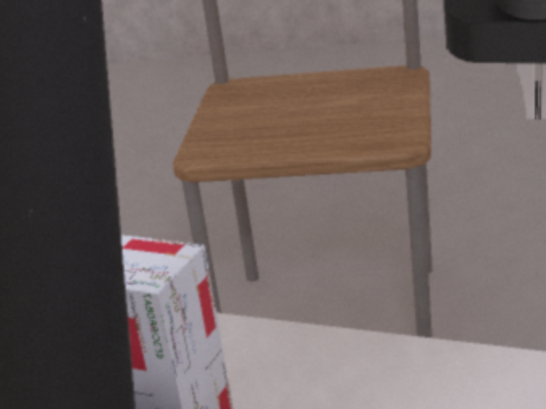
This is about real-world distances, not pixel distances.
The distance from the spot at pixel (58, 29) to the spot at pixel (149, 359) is 18 inches.
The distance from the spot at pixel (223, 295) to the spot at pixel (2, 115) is 81 inches.
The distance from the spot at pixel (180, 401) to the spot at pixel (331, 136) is 46 inches.
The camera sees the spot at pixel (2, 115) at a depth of 11 inches.
